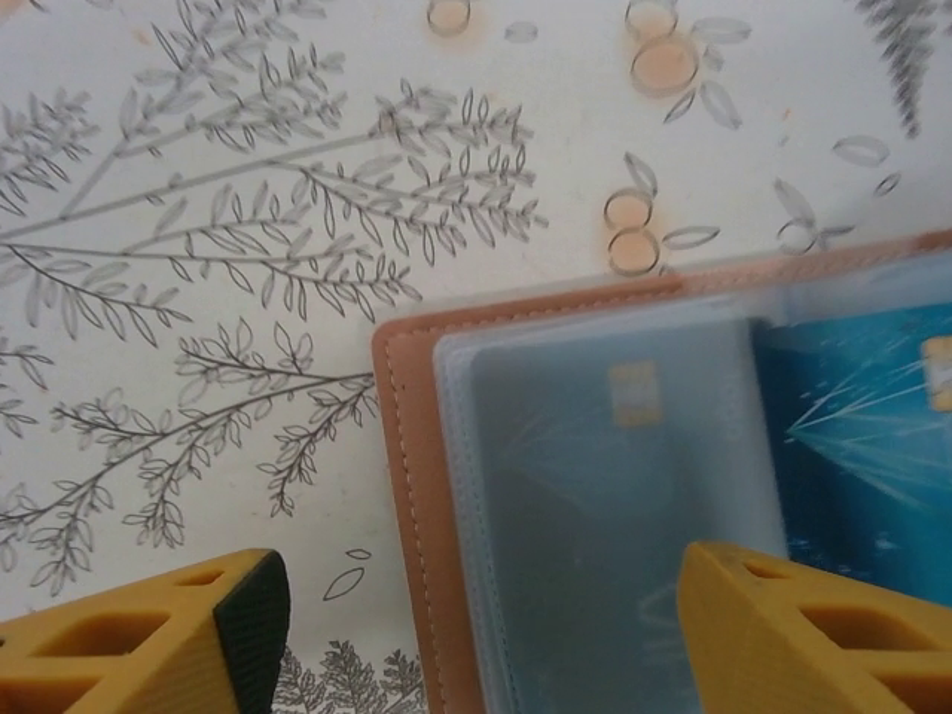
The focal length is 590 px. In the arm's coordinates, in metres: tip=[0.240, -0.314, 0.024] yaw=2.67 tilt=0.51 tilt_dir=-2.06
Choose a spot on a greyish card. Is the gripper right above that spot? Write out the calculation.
Greyish card: at (610, 461)
Spot straight below the gripper: (481, 552)
Offset right in the picture ≈ 0.024 m
Offset up in the picture ≈ 0.017 m
Picture right, in the arm's axes = (cos(yaw), sin(yaw)) = (cos(2.67), sin(2.67)) = (-0.891, 0.454)
Picture up, in the arm's axes = (-sin(yaw), cos(yaw)) = (-0.454, -0.891)
Move = offset right × picture right + offset up × picture up = 0.024 × (-0.891, 0.454) + 0.017 × (-0.454, -0.891) = (-0.029, -0.004) m
Target = tip + move = (0.240, -0.314) + (-0.029, -0.004) = (0.211, -0.318) m
Distance to move = √((-0.029)² + (-0.004)²) = 0.029 m
Lined up (within 0.02 m)? 0.029 ≥ 0.02, so no
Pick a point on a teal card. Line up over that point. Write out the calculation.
Teal card: at (870, 432)
Spot straight below the gripper: (481, 552)
Offset right in the picture ≈ 0.065 m
Offset up in the picture ≈ 0.022 m
Picture right, in the arm's axes = (cos(yaw), sin(yaw)) = (cos(2.67), sin(2.67)) = (-0.891, 0.454)
Picture up, in the arm's axes = (-sin(yaw), cos(yaw)) = (-0.454, -0.891)
Move = offset right × picture right + offset up × picture up = 0.065 × (-0.891, 0.454) + 0.022 × (-0.454, -0.891) = (-0.068, 0.010) m
Target = tip + move = (0.240, -0.314) + (-0.068, 0.010) = (0.172, -0.304) m
Distance to move = √((-0.068)² + 0.010²) = 0.069 m
Lined up before the move (within 0.02 m)? 0.069 ≥ 0.02, so no
